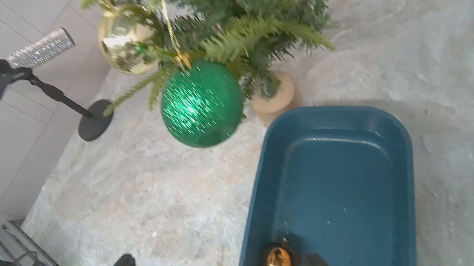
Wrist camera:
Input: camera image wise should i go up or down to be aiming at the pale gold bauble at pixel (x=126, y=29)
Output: Up.
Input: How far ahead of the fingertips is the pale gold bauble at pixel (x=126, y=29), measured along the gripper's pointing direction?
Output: 158 mm.
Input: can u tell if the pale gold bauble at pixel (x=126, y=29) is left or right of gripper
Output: Left.
